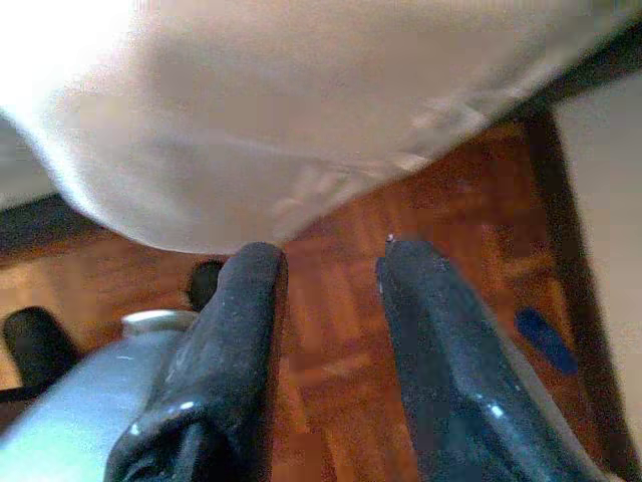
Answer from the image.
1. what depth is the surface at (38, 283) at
Approximately 621 mm
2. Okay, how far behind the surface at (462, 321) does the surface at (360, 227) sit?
Approximately 609 mm
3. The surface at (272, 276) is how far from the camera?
Approximately 78 mm
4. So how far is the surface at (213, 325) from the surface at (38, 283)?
Approximately 699 mm
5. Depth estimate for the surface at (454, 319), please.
Approximately 63 mm
